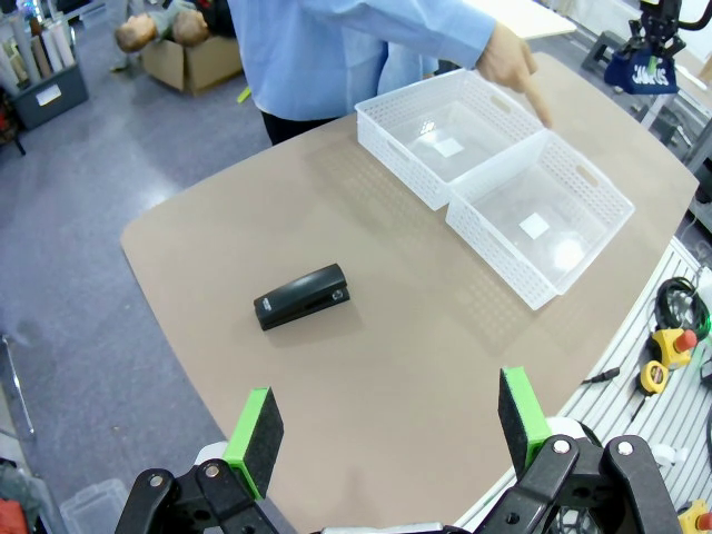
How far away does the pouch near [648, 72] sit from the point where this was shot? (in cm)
55.6 cm

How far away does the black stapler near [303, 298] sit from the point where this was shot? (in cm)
47.5 cm

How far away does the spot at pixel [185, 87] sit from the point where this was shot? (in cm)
207.1 cm

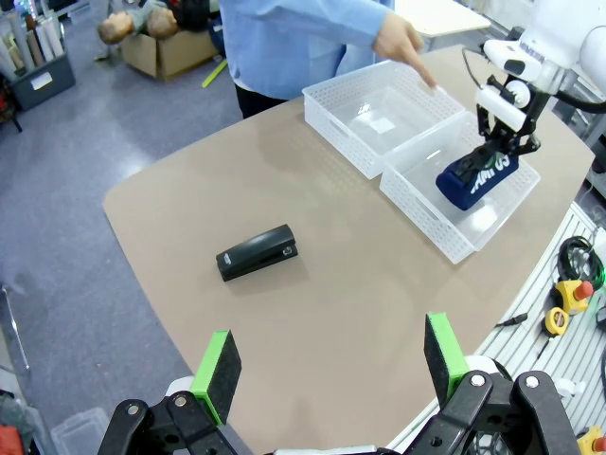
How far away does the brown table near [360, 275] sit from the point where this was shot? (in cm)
52.0 cm

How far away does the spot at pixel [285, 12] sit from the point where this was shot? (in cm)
48.2 cm

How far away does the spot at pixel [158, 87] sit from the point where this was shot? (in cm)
210.6 cm

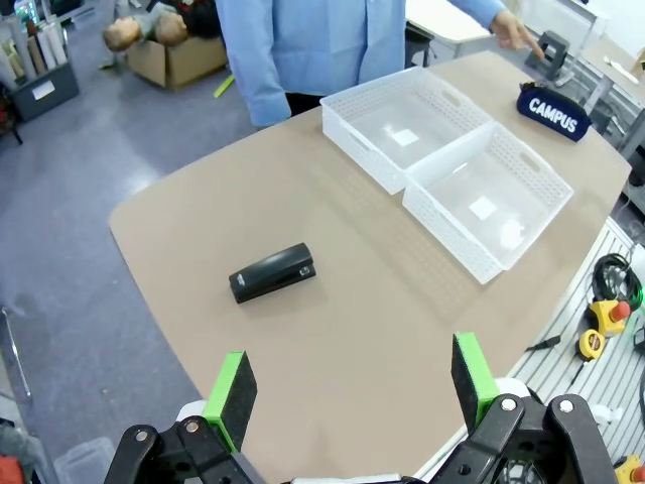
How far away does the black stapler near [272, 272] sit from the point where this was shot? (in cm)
47.7 cm

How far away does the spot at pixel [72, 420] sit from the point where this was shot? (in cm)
109.0 cm

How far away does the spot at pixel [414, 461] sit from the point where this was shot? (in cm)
40.2 cm

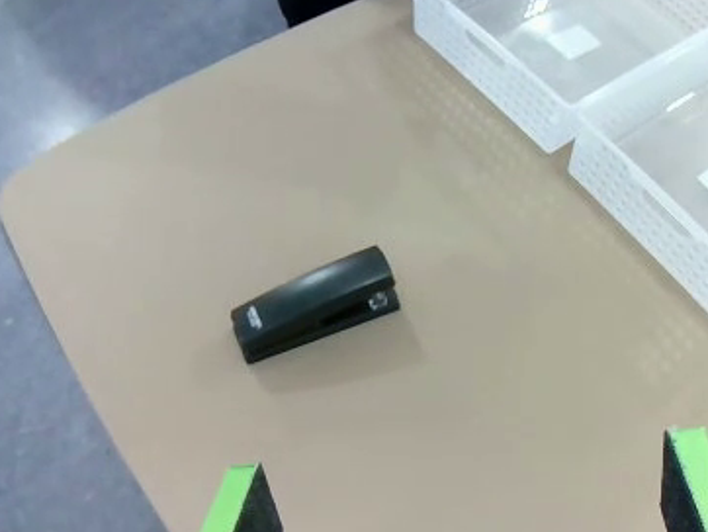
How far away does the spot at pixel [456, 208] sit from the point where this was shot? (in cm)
57.4 cm

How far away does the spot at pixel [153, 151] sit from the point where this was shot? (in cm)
59.5 cm

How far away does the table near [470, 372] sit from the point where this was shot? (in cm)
50.2 cm

